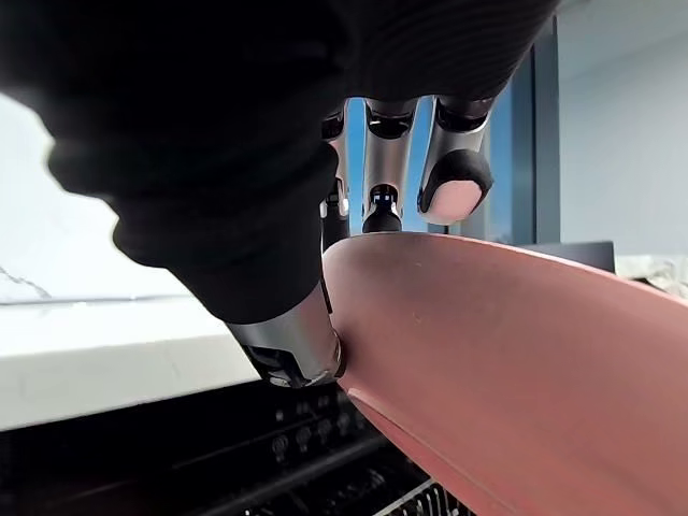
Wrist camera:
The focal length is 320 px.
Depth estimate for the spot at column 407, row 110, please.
12.1 centimetres

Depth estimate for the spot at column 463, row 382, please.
8.3 centimetres

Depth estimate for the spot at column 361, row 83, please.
6.7 centimetres

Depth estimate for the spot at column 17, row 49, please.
3.9 centimetres

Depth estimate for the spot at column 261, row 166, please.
5.4 centimetres

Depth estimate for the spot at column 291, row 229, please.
6.5 centimetres

